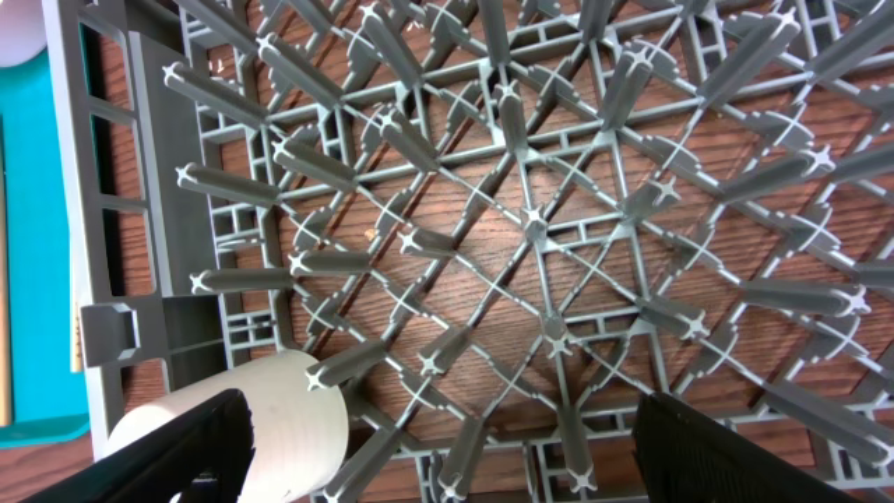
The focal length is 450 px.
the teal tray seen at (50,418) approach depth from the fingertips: 180 millimeters
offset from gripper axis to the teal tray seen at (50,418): 296 millimeters to the left, then 184 millimeters down
